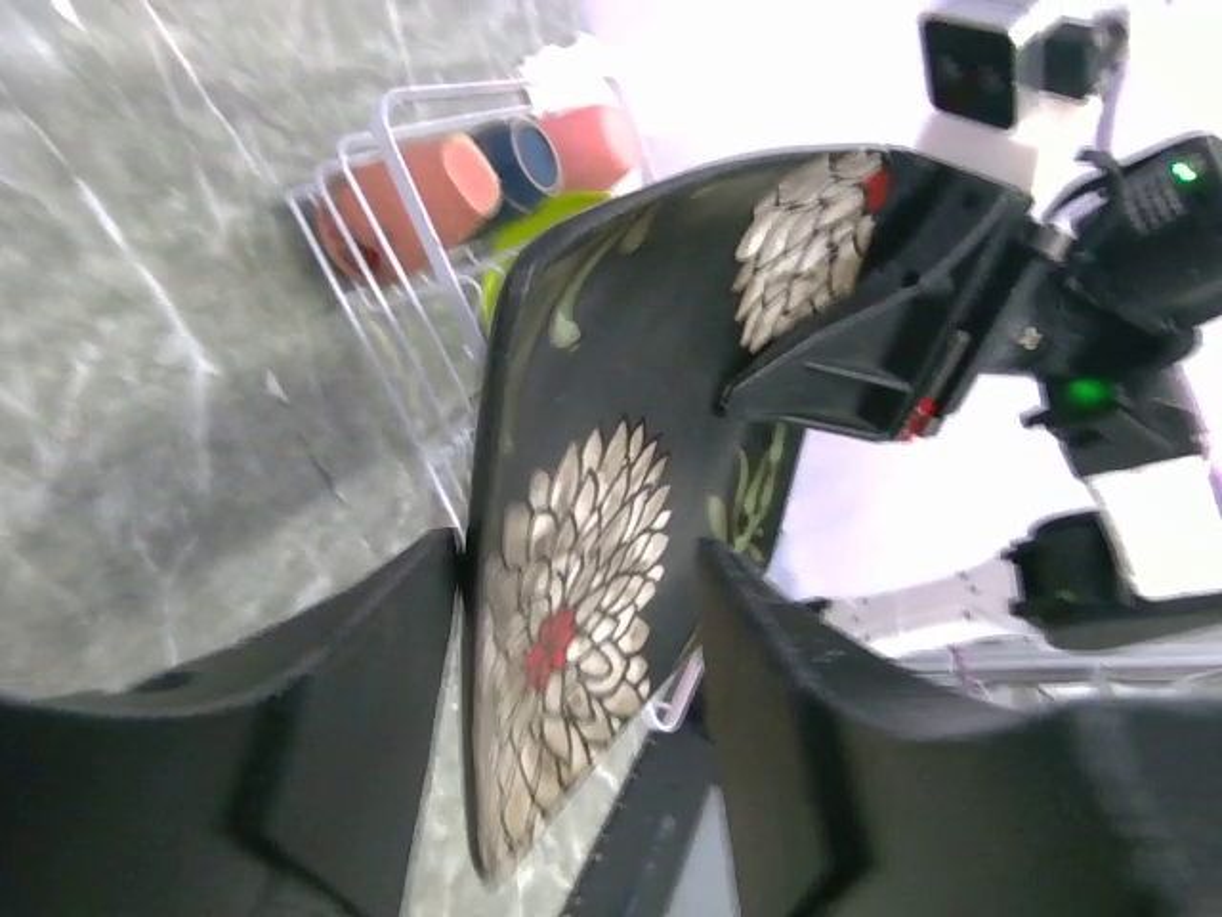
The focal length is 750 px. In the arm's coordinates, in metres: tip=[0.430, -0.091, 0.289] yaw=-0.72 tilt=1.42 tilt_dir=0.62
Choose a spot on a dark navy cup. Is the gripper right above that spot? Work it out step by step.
Dark navy cup: pixel (516, 144)
Spot straight below the gripper: (493, 568)
Gap right in the picture ≈ 0.139 m
Gap up in the picture ≈ 0.328 m
Picture right, in the arm's axes = (cos(yaw), sin(yaw)) = (cos(-0.72), sin(-0.72)) = (0.752, -0.659)
Picture up, in the arm's axes = (-sin(yaw), cos(yaw)) = (0.659, 0.752)
Move = gap right * picture right + gap up * picture up = 0.139 * (0.752, -0.659) + 0.328 * (0.659, 0.752) = (0.321, 0.155) m
Goal = tip + move = (0.430, -0.091) + (0.321, 0.155) = (0.751, 0.064) m
Distance to move = sqrt(0.321^2 + 0.155^2) = 0.356 m
Lined up (within 0.02 m)? 0.356 >= 0.02, so no
